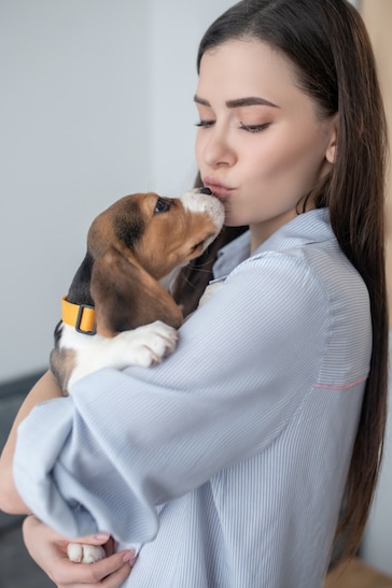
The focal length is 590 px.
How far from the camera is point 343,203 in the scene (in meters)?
1.05

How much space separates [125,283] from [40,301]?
1.72 feet

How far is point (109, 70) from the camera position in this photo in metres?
1.53

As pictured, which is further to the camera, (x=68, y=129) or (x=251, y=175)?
(x=68, y=129)

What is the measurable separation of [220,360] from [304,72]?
539 mm

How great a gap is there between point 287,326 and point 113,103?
93 centimetres

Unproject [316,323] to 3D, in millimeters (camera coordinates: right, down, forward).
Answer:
(171, 41, 845)

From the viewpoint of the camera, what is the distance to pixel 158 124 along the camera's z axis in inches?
64.8

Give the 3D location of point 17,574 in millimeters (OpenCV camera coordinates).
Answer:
(-552, 869, 1851)

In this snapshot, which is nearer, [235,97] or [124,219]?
[235,97]

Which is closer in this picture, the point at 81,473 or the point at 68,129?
the point at 81,473

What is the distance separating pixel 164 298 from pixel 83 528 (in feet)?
1.34

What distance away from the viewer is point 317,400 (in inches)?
35.2

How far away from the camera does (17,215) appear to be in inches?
59.0

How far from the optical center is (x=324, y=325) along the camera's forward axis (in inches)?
33.9

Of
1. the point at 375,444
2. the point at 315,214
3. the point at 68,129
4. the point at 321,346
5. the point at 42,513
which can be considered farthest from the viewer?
the point at 68,129

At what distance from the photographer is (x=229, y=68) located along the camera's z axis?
3.16ft

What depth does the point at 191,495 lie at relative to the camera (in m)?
0.89

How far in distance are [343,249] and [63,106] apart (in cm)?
85

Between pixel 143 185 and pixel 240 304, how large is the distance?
84cm

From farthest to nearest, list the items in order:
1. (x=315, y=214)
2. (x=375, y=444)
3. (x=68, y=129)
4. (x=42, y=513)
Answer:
(x=68, y=129) → (x=375, y=444) → (x=315, y=214) → (x=42, y=513)

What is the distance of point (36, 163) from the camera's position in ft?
4.88

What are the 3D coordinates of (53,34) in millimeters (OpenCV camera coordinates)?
(-370, -674, 1513)
